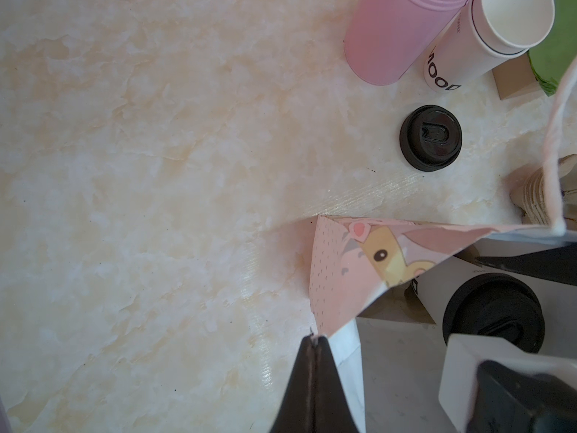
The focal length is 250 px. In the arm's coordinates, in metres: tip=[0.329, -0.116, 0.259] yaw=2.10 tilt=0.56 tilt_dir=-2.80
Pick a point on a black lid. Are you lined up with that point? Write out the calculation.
Black lid: at (432, 134)
Going straight down, the gripper lands at: (290, 260)
Gap right in the image ≈ 0.200 m
Gap up in the image ≈ 0.163 m
Image right, in the arm's axes = (cos(yaw), sin(yaw)) = (cos(2.10), sin(2.10)) = (-0.505, 0.863)
Image up, in the arm's axes = (-sin(yaw), cos(yaw)) = (-0.863, -0.505)
Move = gap right × image right + gap up × image up = 0.200 × (-0.505, 0.863) + 0.163 × (-0.863, -0.505) = (-0.242, 0.090) m
Target = tip + move = (0.329, -0.116) + (-0.242, 0.090) = (0.087, -0.026) m
Length of the move = √((-0.242)² + 0.090²) = 0.258 m
Lined up (within 0.02 m)? 0.258 ≥ 0.02, so no
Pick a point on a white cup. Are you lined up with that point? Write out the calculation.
White cup: at (503, 20)
Going straight down, the gripper lands at: (290, 260)
Gap right in the image ≈ 0.220 m
Gap up in the image ≈ 0.244 m
Image right, in the arm's axes = (cos(yaw), sin(yaw)) = (cos(2.10), sin(2.10)) = (-0.505, 0.863)
Image up, in the arm's axes = (-sin(yaw), cos(yaw)) = (-0.863, -0.505)
Move = gap right × image right + gap up × image up = 0.220 × (-0.505, 0.863) + 0.244 × (-0.863, -0.505) = (-0.322, 0.067) m
Target = tip + move = (0.329, -0.116) + (-0.322, 0.067) = (0.007, -0.049) m
Length of the move = √((-0.322)² + 0.067²) = 0.329 m
Lined up (within 0.02 m)? 0.329 ≥ 0.02, so no
